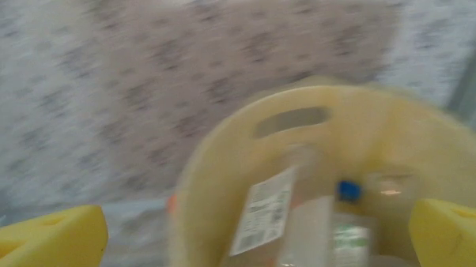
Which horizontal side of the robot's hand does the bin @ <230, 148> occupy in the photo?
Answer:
Left.
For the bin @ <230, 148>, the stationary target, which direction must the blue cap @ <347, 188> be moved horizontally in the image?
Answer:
Left.
